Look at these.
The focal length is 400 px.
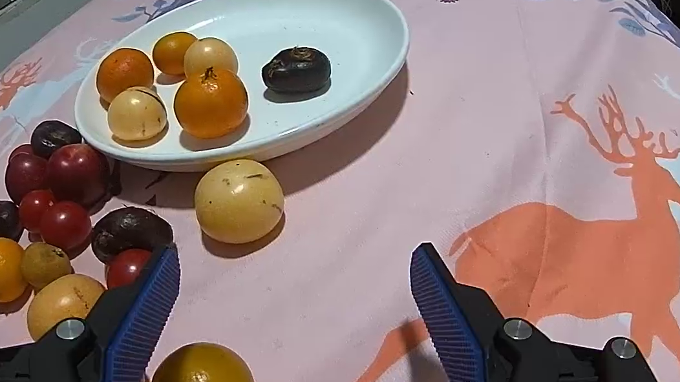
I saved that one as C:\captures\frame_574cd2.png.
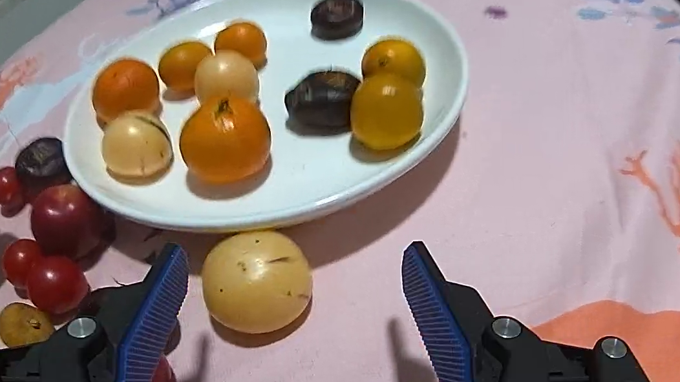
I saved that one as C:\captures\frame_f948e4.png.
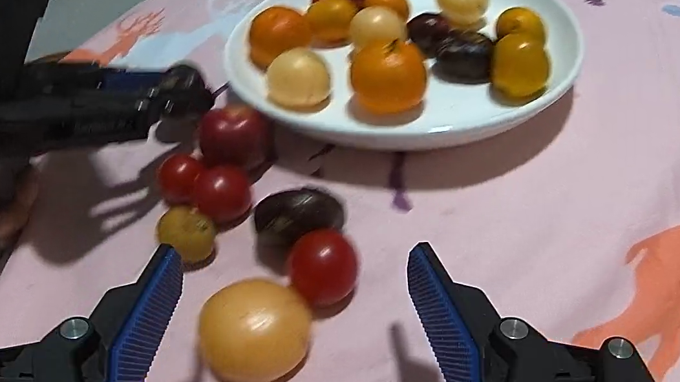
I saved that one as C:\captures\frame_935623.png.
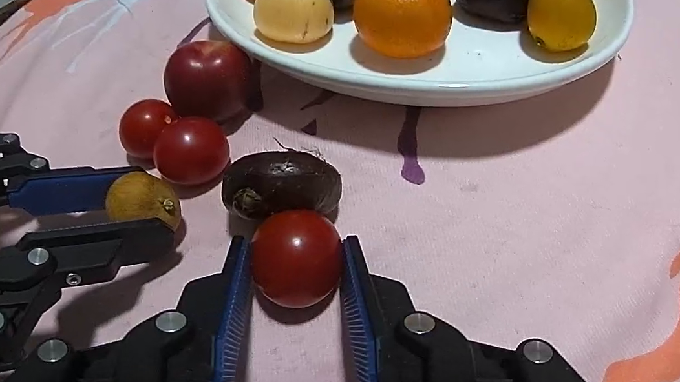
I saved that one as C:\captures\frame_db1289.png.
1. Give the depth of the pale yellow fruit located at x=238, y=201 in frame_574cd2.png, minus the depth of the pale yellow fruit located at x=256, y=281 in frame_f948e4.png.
41 millimetres
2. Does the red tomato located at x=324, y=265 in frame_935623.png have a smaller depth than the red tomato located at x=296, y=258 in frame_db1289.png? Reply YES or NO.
NO
